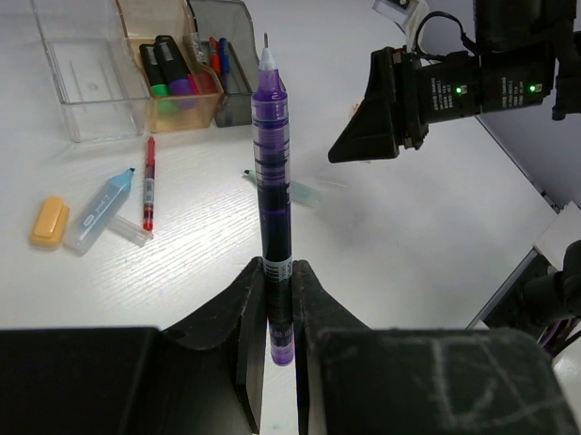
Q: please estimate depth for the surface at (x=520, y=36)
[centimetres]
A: It's 28.1 centimetres away.
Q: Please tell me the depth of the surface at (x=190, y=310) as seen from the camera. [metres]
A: 0.357 metres or so.
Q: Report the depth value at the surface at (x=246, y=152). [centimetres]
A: The depth is 46.8 centimetres.
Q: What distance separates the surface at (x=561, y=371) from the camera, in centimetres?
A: The depth is 50.2 centimetres.
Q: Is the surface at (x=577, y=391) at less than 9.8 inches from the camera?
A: No.
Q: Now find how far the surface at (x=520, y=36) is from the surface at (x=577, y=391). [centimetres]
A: Roughly 49.0 centimetres in a straight line.
